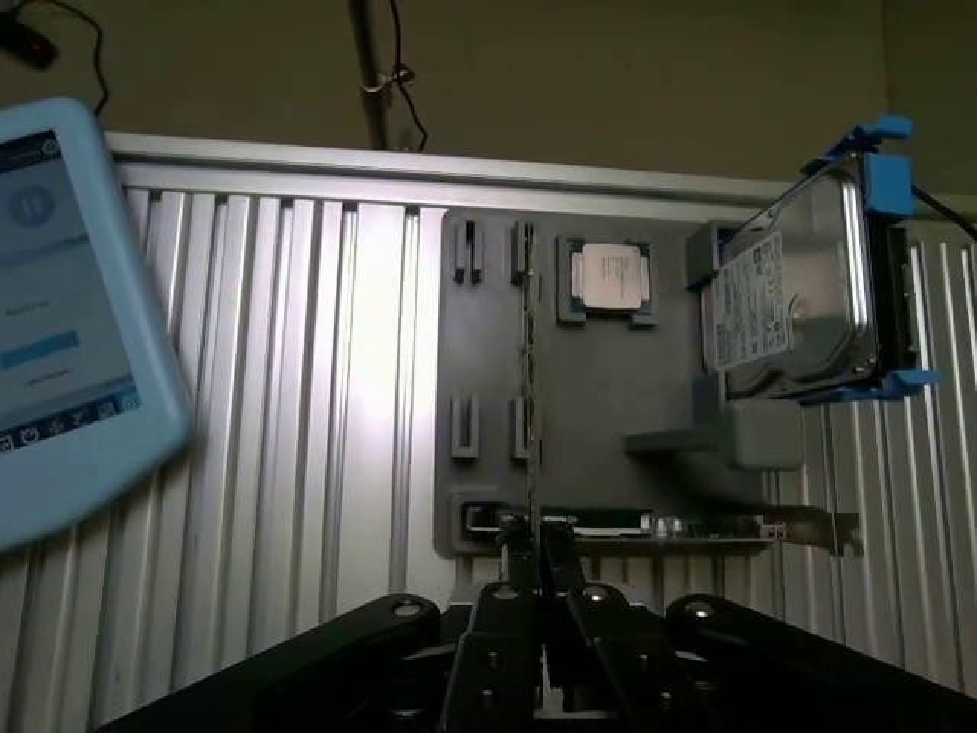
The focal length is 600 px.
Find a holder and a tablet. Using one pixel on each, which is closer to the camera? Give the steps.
Holder: at (611, 442), depth ≈ 37.3 cm
Tablet: at (61, 306), depth ≈ 31.8 cm
Depths: 31.8 < 37.3
Closer: tablet
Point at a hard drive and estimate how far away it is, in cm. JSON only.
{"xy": [793, 298], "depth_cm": 29.1}
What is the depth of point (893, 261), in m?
0.25
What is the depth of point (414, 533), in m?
0.36
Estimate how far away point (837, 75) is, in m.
1.42
